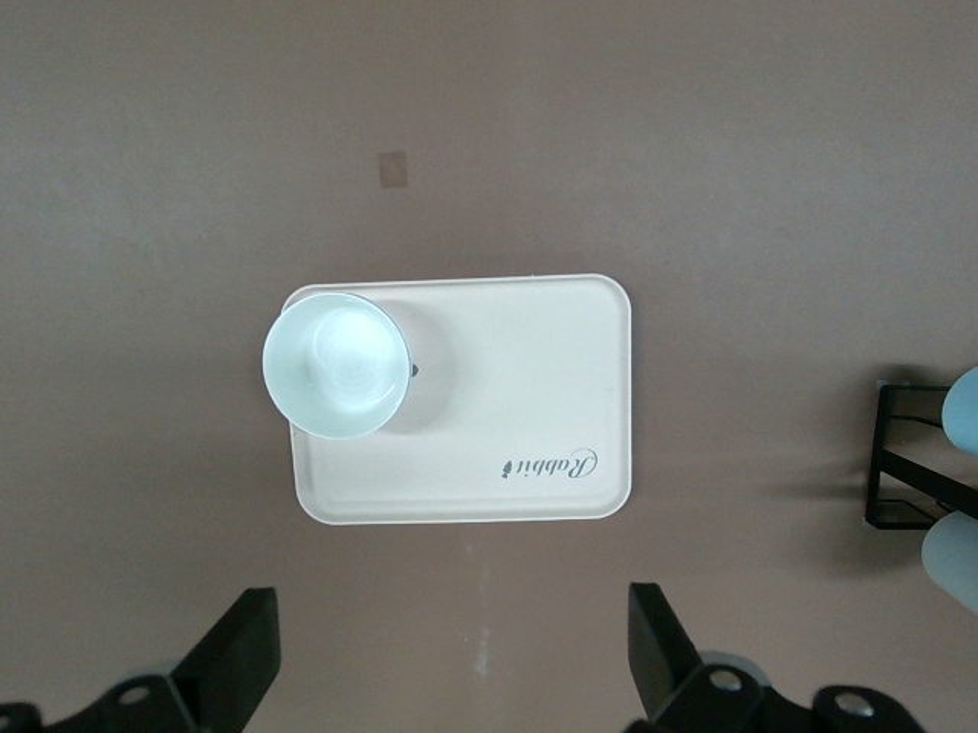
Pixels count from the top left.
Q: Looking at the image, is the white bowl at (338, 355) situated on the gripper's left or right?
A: From what I can see, left.
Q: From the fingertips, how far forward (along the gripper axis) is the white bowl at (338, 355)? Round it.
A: That'd be 36cm.
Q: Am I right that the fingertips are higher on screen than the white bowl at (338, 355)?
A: No.
